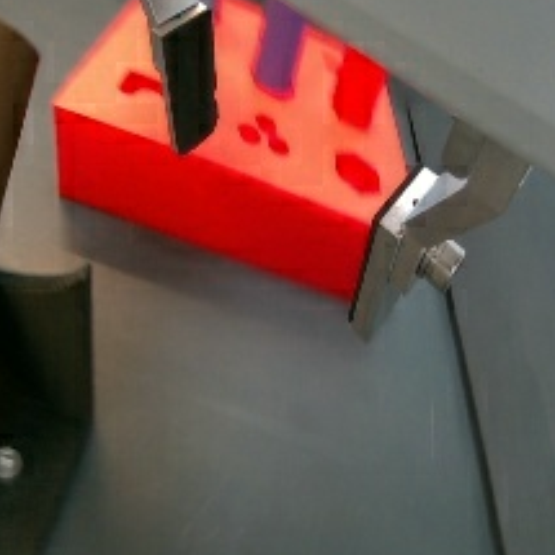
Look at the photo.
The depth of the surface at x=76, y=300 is 13.6 cm.
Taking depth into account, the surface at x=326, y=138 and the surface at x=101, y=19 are 26.9 cm apart.
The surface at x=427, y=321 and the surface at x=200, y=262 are 16.5 cm apart.
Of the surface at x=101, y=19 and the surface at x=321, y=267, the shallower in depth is the surface at x=321, y=267.
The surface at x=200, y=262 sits 25.9 cm from the camera.
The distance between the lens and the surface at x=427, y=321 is 29.6 cm.
